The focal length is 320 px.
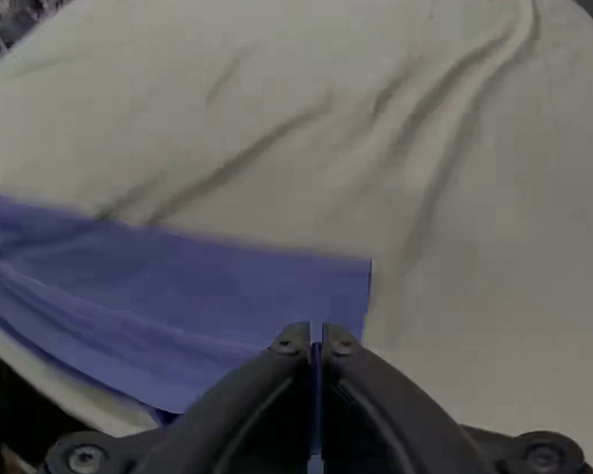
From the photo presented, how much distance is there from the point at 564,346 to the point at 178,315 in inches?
12.37

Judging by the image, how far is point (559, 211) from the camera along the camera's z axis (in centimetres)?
25.2

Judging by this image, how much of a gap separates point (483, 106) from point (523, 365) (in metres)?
0.298

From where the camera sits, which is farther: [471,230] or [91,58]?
[91,58]

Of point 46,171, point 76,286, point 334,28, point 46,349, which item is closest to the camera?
point 46,349

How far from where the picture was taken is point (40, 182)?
373 millimetres

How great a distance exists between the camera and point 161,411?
17.0cm

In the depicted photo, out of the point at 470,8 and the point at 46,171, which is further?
the point at 470,8

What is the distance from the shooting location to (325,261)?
266mm

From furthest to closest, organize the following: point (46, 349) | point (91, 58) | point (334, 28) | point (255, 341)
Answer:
point (91, 58), point (334, 28), point (46, 349), point (255, 341)

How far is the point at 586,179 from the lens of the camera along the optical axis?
0.854 ft

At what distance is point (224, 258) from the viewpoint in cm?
27.6

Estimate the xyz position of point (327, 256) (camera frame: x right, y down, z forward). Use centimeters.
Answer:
(2.5, 1.6, 26.8)

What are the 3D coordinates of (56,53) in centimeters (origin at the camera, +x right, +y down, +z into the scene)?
(-67.6, -46.8, 63.2)

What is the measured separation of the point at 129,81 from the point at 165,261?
37.7cm

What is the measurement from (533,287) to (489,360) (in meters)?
0.077

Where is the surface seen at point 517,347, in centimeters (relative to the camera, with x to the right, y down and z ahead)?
(16.9, 9.3, 20.7)

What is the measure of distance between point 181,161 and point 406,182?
0.245m

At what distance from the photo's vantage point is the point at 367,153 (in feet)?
1.037

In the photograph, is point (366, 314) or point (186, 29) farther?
point (186, 29)

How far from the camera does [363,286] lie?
9.88 inches

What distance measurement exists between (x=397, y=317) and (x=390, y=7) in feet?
1.835

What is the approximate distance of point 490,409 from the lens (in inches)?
7.49
